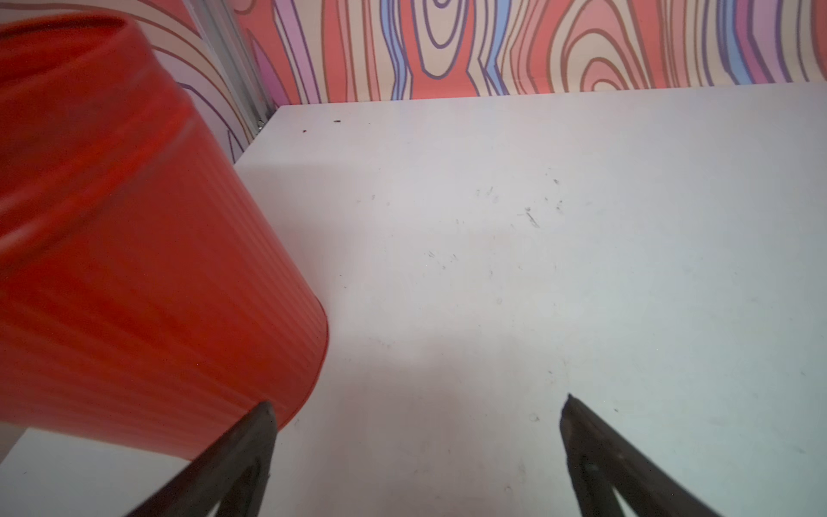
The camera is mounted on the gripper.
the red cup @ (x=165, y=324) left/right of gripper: Left
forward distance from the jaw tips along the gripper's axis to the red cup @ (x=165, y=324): 0.6cm
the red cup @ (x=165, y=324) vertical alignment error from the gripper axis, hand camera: Up: 3.1cm
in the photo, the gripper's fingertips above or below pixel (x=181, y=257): Below
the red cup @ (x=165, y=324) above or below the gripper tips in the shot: Above
